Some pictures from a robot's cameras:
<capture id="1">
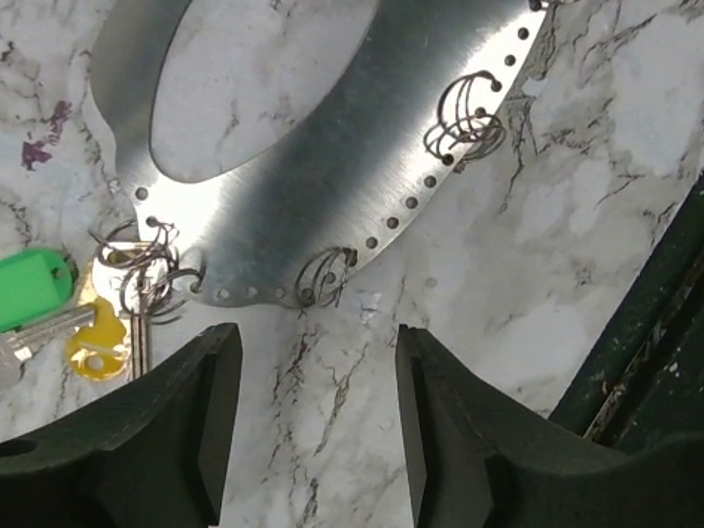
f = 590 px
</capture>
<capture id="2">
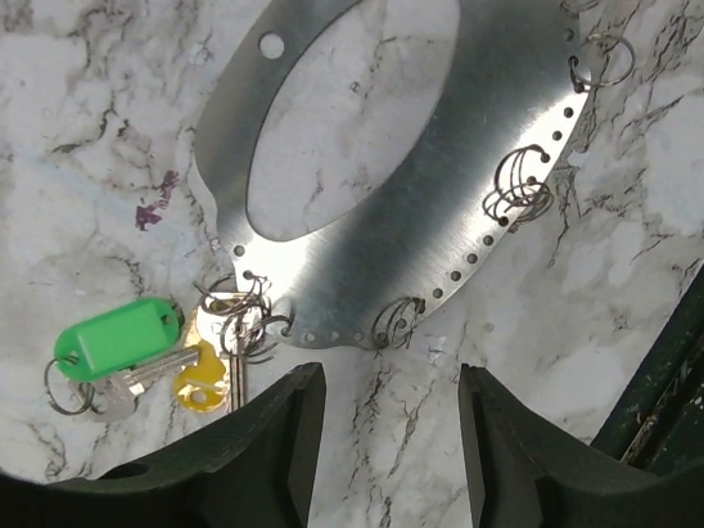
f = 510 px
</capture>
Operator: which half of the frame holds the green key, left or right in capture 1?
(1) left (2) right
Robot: 1
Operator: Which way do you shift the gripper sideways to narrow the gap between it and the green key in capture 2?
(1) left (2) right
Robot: 1
